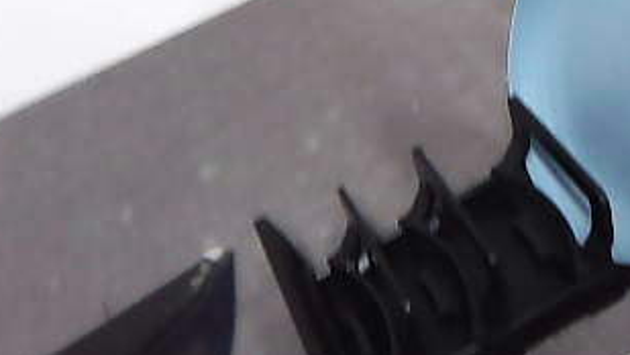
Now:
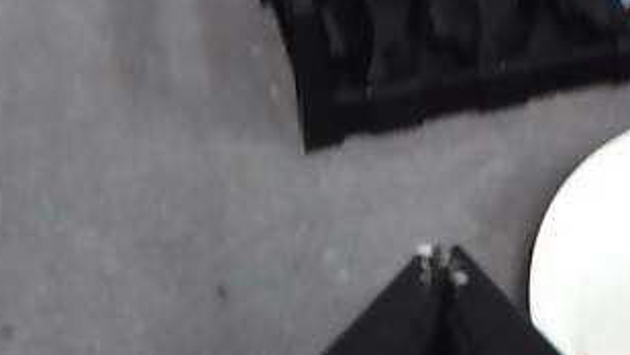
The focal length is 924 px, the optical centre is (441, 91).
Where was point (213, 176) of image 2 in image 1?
out of view
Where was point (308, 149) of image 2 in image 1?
out of view
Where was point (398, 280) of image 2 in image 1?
on the gripper
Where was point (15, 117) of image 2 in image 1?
out of view
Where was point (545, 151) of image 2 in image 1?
out of view
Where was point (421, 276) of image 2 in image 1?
on the gripper
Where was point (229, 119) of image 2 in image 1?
out of view
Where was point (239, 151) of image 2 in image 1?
out of view
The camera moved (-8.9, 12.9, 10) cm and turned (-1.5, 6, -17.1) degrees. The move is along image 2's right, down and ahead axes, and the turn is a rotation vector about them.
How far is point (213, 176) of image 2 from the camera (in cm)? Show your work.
In image 1: out of view, so can't triangulate
Depth by eye ~ 38.4 cm
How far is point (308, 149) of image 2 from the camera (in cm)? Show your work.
In image 1: out of view, so can't triangulate
Depth by eye ~ 39.5 cm
